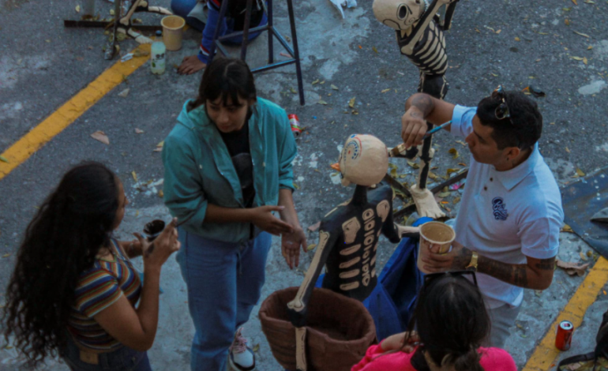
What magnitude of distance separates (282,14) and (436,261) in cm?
506

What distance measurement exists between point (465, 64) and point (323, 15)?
1.88 meters

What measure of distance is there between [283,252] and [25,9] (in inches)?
213

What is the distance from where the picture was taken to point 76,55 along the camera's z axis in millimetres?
6355

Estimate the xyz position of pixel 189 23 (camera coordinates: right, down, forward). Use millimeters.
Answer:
(-1357, -1916, 6832)

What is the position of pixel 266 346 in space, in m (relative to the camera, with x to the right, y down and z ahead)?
(-0.27, 1.15, 4.15)

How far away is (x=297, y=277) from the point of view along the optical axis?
4586 mm

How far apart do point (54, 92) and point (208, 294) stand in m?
3.71

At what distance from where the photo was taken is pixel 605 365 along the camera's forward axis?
374 centimetres

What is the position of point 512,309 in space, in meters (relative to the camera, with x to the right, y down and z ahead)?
(1.18, 0.70, 3.28)

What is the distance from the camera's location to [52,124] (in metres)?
5.61

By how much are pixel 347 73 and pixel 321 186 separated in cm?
173

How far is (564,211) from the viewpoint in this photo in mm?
5152

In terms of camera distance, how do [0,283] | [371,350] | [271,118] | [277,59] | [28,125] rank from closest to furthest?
[371,350], [271,118], [0,283], [28,125], [277,59]

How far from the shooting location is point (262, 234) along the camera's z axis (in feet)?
11.6

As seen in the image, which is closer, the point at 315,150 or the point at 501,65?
the point at 315,150

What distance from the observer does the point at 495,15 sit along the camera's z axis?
734 cm

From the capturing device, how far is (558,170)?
5.54 m

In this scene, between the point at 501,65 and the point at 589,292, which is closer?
the point at 589,292

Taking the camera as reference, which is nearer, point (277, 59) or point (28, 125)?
point (28, 125)

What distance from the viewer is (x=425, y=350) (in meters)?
2.15

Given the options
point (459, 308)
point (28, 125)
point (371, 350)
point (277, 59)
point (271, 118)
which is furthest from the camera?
point (277, 59)

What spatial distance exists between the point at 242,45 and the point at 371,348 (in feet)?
12.0
